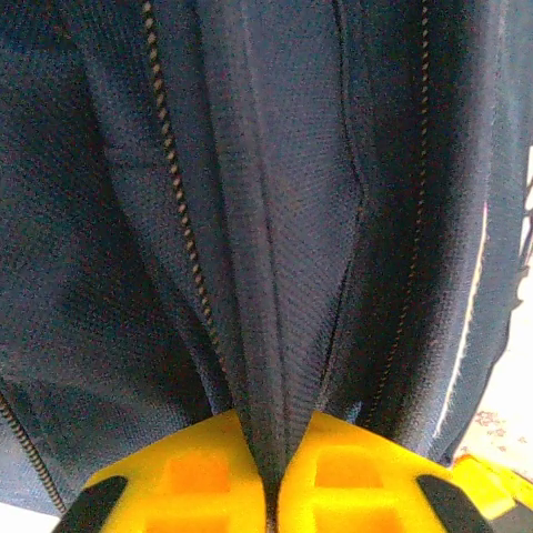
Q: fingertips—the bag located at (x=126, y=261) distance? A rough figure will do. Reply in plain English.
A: Straight-line range from the fingertips to the bag located at (x=126, y=261): 0.05 m.
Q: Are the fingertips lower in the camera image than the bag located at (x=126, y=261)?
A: Yes.
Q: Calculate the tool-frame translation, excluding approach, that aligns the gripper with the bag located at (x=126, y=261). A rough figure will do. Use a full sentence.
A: To center the bag located at (x=126, y=261) on the tool axis, the gripper moves 0.03 m to the left and 0.04 m up.
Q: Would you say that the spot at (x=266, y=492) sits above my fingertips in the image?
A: No.
